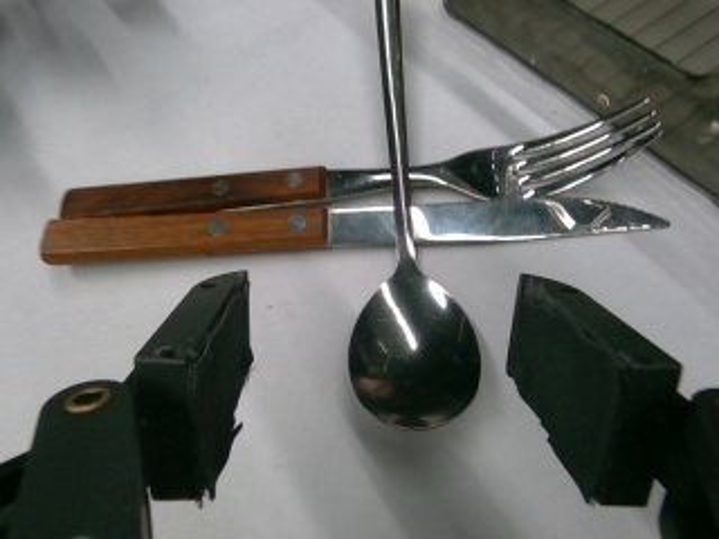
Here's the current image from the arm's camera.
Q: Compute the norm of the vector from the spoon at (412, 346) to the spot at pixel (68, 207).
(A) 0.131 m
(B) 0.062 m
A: A
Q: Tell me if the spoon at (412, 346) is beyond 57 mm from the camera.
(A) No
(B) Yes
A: B
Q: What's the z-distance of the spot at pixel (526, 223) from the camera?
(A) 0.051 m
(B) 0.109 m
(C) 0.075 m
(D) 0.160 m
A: D
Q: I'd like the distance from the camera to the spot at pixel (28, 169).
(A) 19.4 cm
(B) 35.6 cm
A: A
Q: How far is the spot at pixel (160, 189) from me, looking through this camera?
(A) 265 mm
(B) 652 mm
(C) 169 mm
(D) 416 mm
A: C
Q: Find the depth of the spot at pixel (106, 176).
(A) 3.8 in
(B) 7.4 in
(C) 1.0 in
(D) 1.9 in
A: B
